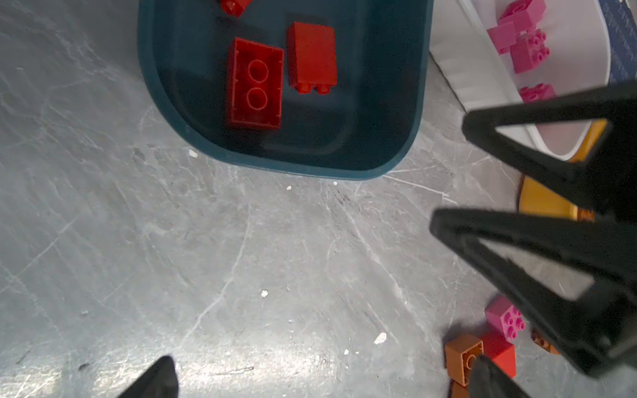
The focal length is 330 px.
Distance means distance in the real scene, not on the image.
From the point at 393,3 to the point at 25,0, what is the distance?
8.52 inches

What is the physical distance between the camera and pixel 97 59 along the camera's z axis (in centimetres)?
18.9

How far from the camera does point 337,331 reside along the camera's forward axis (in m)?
0.273

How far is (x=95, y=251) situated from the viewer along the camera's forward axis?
19.6cm

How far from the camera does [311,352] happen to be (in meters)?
0.263

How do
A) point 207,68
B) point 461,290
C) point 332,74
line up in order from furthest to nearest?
point 461,290 > point 332,74 > point 207,68

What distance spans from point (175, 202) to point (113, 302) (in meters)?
0.063

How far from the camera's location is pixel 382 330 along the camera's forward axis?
294mm

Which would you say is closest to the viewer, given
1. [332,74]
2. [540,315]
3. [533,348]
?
[540,315]

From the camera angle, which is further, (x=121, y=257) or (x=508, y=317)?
(x=508, y=317)

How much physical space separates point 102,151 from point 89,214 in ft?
0.111

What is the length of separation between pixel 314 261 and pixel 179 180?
0.362 ft

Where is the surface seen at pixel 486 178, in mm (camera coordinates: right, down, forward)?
(178, -20, 345)

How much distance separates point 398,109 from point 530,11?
0.707 ft

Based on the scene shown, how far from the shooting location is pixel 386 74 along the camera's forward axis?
0.776 feet

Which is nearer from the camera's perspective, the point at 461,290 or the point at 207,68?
the point at 207,68

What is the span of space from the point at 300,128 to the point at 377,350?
0.622ft

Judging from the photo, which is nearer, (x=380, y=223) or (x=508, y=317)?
(x=380, y=223)

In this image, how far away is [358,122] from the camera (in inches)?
10.06

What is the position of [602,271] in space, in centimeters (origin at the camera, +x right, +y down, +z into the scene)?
(8.7, 2.1, 9.9)

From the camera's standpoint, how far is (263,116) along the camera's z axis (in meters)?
0.215

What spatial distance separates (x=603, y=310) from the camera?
0.109 m

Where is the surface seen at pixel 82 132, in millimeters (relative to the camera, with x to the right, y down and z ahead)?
(-130, -35, 189)
